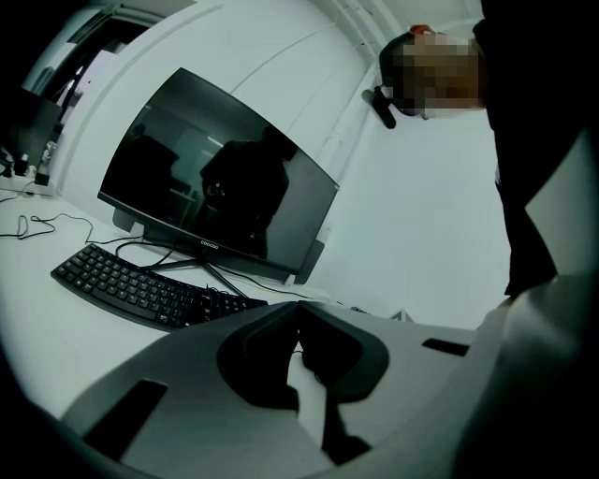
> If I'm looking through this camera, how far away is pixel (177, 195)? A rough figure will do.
25 cm.
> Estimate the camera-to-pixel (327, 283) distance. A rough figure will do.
95 cm.
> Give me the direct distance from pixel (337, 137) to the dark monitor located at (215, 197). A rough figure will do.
67 cm.
